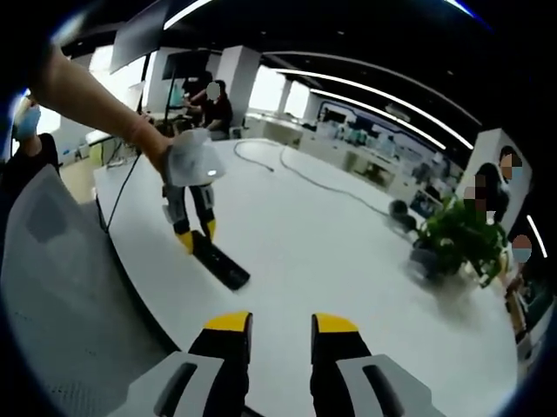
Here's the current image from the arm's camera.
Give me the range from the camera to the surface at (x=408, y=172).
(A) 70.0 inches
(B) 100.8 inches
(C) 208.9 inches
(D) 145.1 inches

B

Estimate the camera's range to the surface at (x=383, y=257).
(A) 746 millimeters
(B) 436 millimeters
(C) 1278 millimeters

B

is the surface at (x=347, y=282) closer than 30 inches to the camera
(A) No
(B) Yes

B

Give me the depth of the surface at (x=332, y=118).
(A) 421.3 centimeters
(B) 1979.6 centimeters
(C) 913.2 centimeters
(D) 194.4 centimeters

A

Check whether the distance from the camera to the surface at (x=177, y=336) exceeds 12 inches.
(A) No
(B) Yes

A

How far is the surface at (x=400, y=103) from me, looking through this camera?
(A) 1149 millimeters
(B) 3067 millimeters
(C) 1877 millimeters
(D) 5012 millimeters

B

